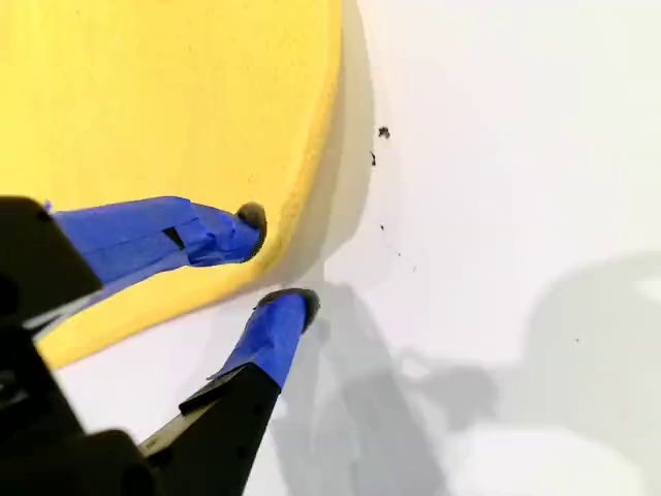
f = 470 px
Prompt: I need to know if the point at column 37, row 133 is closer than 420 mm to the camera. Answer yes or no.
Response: yes

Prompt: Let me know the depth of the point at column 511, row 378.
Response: 137 mm

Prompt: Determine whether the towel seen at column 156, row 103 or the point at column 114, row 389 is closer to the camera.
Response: the towel seen at column 156, row 103

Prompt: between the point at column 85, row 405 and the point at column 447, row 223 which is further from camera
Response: the point at column 85, row 405

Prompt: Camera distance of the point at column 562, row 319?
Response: 128 mm

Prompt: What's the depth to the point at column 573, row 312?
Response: 127 mm

